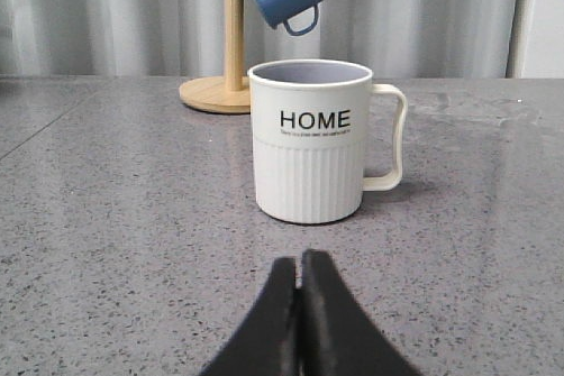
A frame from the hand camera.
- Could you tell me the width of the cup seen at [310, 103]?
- approx. 10.4 centimetres
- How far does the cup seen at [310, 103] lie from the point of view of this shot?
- approx. 33.1 centimetres
